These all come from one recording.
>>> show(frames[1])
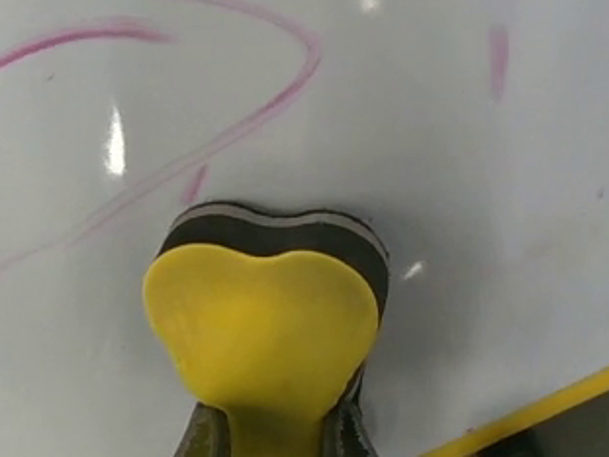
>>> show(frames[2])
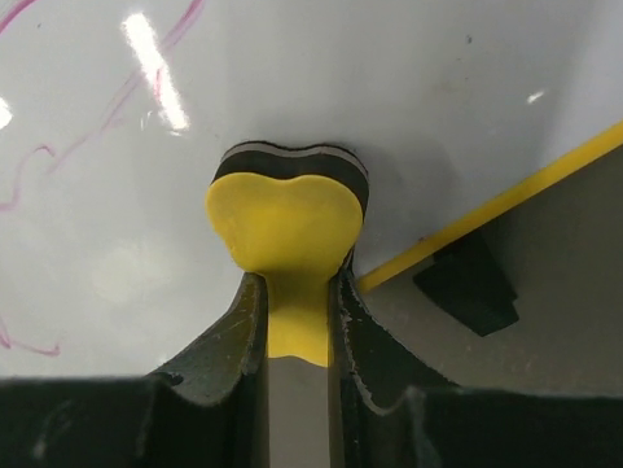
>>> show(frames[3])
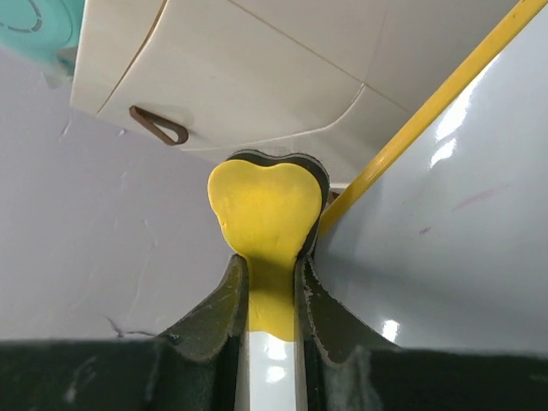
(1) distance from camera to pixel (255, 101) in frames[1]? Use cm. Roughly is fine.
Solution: It's about 13 cm away.
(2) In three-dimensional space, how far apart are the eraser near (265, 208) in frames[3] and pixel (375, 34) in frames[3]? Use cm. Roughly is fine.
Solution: ~9 cm
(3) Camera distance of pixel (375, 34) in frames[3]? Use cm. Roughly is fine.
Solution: Roughly 15 cm.
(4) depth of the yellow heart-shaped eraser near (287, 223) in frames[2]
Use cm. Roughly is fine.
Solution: It's about 13 cm away.
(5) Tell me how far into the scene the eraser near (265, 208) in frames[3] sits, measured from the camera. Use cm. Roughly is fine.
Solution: Approximately 12 cm.
